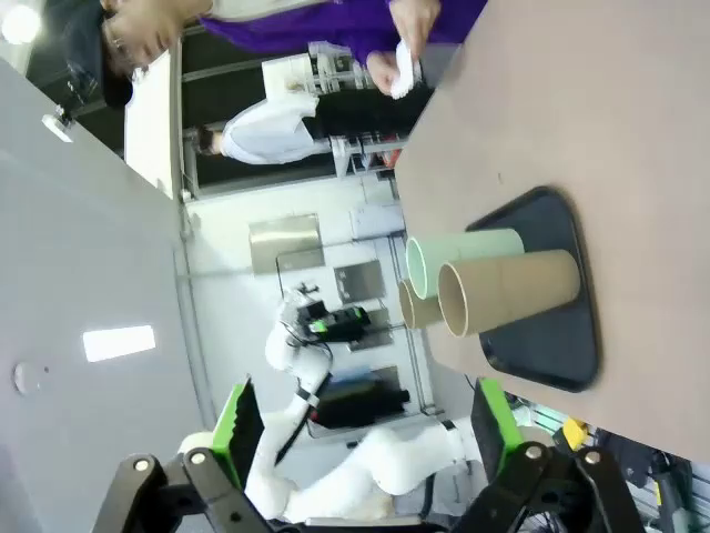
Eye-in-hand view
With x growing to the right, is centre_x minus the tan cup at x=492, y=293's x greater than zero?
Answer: no
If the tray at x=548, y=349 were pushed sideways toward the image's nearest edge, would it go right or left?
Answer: right
